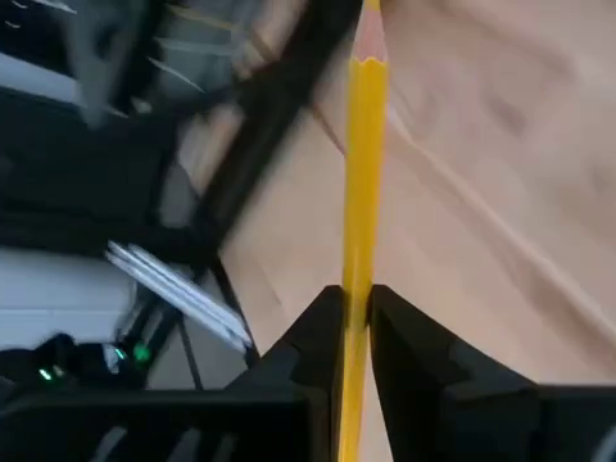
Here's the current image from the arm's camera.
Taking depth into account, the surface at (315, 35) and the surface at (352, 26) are 33 mm apart.
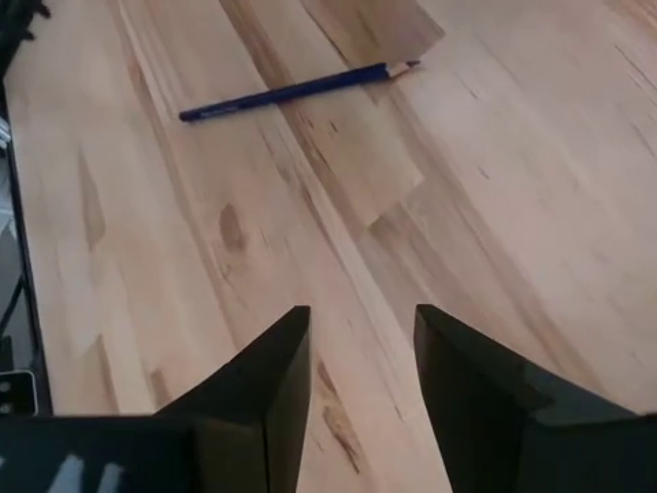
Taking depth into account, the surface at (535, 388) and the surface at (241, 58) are 270 mm apart.
